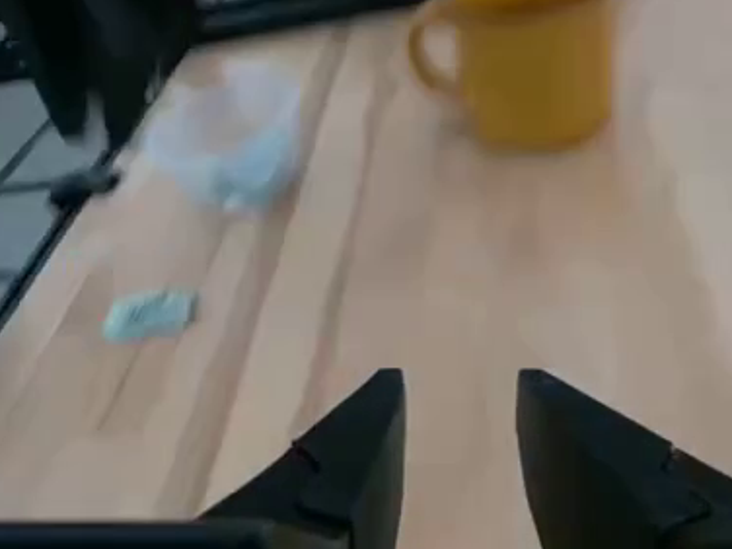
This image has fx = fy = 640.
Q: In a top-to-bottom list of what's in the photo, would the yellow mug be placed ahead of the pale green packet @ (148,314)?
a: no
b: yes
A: b: yes
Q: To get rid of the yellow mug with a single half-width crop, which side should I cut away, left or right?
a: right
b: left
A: a: right
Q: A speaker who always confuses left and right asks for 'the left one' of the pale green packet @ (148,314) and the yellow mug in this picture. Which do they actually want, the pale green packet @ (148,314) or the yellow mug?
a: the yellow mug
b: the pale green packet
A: a: the yellow mug
